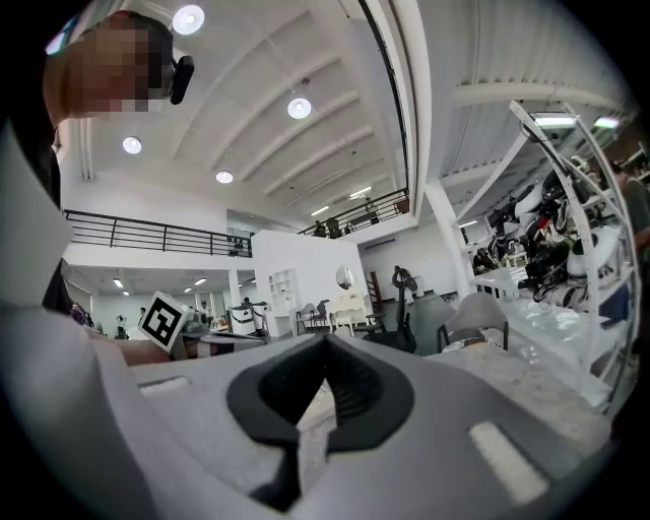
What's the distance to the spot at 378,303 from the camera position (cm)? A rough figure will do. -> around 494cm
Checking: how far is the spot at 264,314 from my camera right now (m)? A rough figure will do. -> around 4.59m
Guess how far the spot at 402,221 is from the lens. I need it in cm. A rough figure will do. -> around 472cm
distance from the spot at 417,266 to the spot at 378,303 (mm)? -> around 2101mm
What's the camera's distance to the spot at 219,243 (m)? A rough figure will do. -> around 4.99m
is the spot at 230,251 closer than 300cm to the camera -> no
